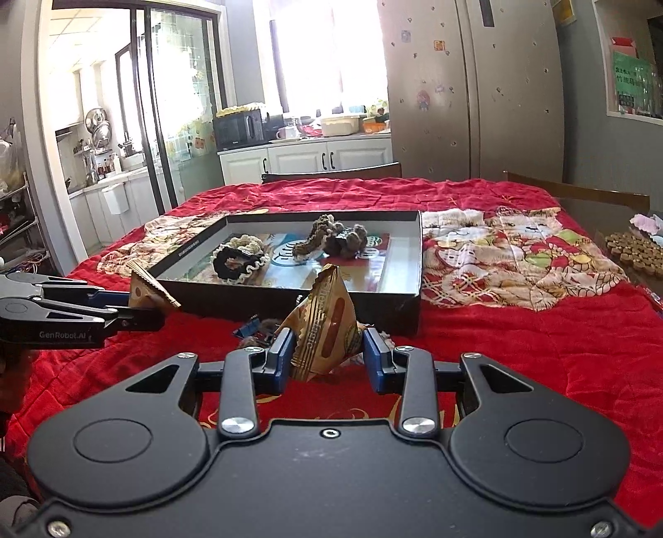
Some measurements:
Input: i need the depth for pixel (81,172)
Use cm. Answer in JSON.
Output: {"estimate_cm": 298.3}
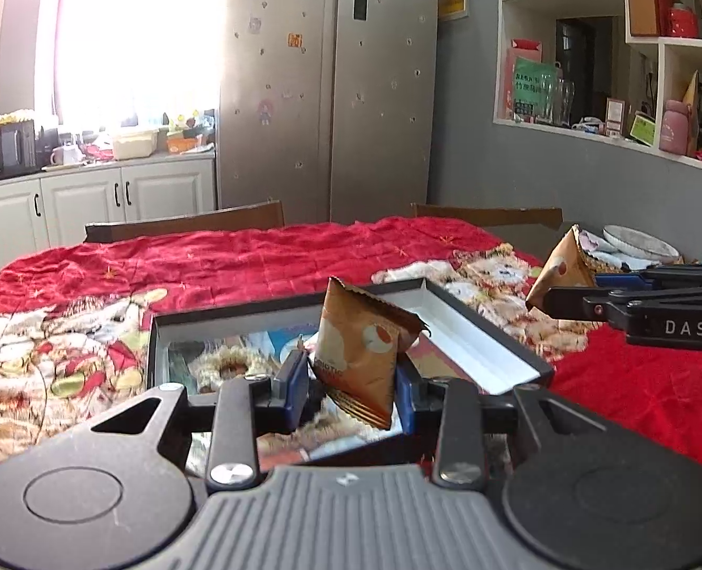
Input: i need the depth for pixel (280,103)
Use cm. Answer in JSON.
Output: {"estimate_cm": 136.4}
